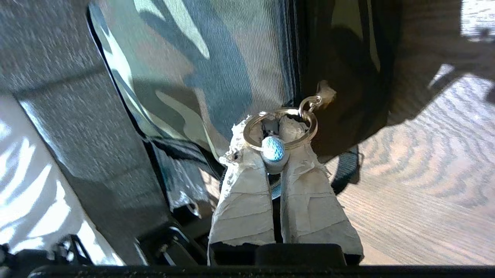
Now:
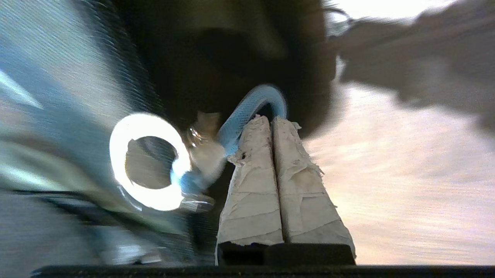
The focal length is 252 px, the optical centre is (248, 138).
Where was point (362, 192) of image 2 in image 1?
[386, 202]
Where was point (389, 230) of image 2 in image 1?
[403, 245]
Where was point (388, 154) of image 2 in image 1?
[419, 173]
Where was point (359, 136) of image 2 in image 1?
[396, 150]
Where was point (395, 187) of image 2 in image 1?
[417, 205]
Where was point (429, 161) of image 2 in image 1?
[454, 190]
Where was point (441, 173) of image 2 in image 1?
[464, 204]
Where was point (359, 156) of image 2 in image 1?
[392, 168]
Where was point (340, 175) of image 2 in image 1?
[371, 180]
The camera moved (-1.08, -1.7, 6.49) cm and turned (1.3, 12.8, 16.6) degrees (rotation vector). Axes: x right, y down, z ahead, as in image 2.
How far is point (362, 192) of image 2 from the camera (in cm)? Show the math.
Match in image 1: (386, 202)
Lens distortion: small
Without the rotation = (386, 202) rotated by (-1.3, -12.8, -16.6) degrees = (333, 171)
Parallax in x = 333 − 362 = -29 px
Pixels from centre = 333 − 248 = 85 px
Depth = (focal length × move right − pixels from centre × move ahead) / parallax = (252 × (-1.08) − 85 × 6.49) / (-29) = (-272.16 − 551.65) / (-29) = -823.81 / (-29) = 28.4 cm
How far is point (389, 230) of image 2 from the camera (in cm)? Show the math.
Match in image 1: (403, 245)
Lens distortion: small
Without the rotation = (403, 245) rotated by (-1.3, -12.8, -16.6) degrees = (357, 203)
Parallax in x = 357 − 389 = -32 px
Pixels from centre = 357 − 248 = 109 px
Depth = (focal length × move right − pixels from centre × move ahead) / parallax = (252 × (-1.08) − 109 × 6.49) / (-32) = (-272.16 − 707.41) / (-32) = -979.57 / (-32) = 30.6 cm
